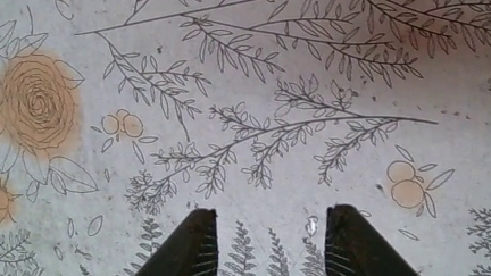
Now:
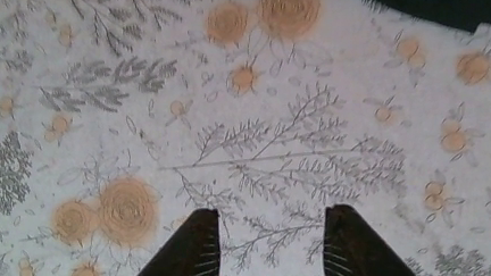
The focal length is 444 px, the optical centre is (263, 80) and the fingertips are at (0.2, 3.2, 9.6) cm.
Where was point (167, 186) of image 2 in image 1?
[90, 62]
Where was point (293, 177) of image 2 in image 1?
[292, 33]
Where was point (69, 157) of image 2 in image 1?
out of view
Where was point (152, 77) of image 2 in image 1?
out of view
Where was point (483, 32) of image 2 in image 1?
out of view
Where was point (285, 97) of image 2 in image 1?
out of view
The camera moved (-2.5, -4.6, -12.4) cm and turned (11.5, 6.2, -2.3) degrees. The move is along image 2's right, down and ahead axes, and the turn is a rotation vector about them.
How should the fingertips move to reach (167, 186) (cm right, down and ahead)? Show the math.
In image 1: (90, 62)
Lens distortion: small
Without the rotation = (90, 62) rotated by (-11.5, -6.2, 2.3) degrees = (29, 145)
Disparity in x = 29 − 167 = -138 px
Pixels from centre = 29 − 263 = -234 px
Depth = (focal length × move right − pixels from centre × move ahead) / disparity = (444 × (-2.5) − (-234) × (-12.4)) / (-138) = (-1110 − 2901.6) / (-138) = -4011.6 / (-138) = 29.1 cm
Right of the camera = (x − centre x) × depth / focal length = (167 − 263) × 29.1 / 444 = -6.3 cm
Down from the camera = (y − centre y) × depth / focal length = (186 − 80) × 29.1 / 444 = 6.9 cm
Offset = (right, down, depth) − fingertips = (-6.3, 6.9, 29.1) − (0.2, 3.2, 9.6) = (-6.5, 3.7, 19.5) cm
Between the fingers? no
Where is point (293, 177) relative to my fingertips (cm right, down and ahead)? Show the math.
In image 1: (292, 33)
Lens distortion: small
Without the rotation = (292, 33) rotated by (-11.5, -6.2, 2.3) degrees = (244, 123)
Disparity in y = 123 − 177 = -54 px
Pixels from centre = 123 − 80 = 43 px
Depth = (focal length × move down − pixels from centre × move ahead) / disparity = (444 × (-4.6) − 43 × (-12.4)) / (-54) = (-2042.4 − (-533.2)) / (-54) = -1509.2 / (-54) = 27.9 cm
Right of the camera = (x − centre x) × depth / focal length = (293 − 263) × 27.9 / 444 = 1.9 cm
Down from the camera = (y − centre y) × depth / focal length = (177 − 80) × 27.9 / 444 = 6.1 cm
Offset = (right, down, depth) − fingertips = (1.9, 6.1, 27.9) − (0.2, 3.2, 9.6) = (1.7, 2.9, 18.3) cm
Between the fingers? no
